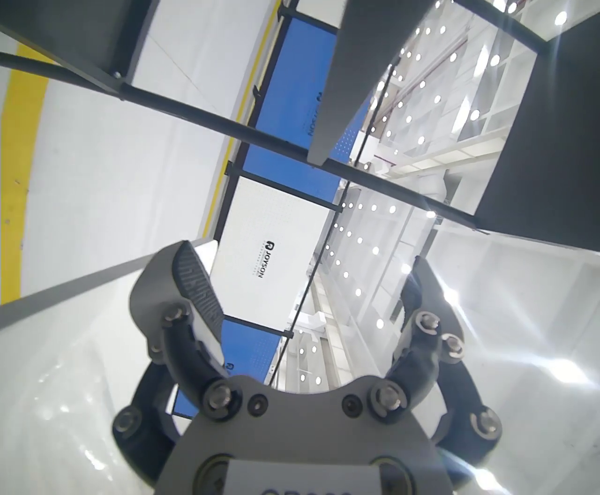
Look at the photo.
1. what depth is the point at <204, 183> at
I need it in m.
1.724
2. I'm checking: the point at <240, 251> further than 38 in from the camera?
yes
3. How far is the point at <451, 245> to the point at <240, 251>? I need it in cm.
600.2
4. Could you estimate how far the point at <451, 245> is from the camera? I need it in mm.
6059
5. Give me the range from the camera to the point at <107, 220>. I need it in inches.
35.8
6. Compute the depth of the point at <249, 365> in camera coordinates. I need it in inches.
99.5
